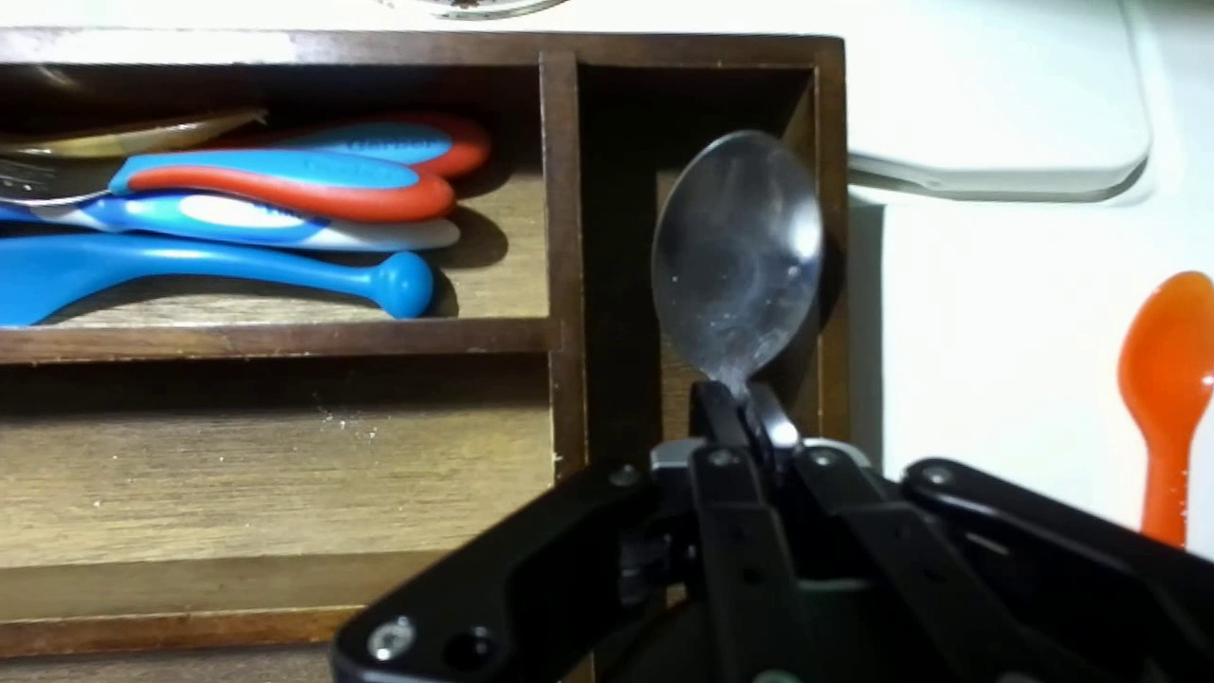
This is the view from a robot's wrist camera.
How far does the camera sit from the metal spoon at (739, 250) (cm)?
around 17.1 centimeters
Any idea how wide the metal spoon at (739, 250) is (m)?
around 0.051 meters
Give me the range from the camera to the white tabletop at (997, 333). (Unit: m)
around 0.236 meters
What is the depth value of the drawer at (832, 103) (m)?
around 0.177 meters
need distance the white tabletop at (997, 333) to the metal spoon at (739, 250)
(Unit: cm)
around 12.0 centimeters
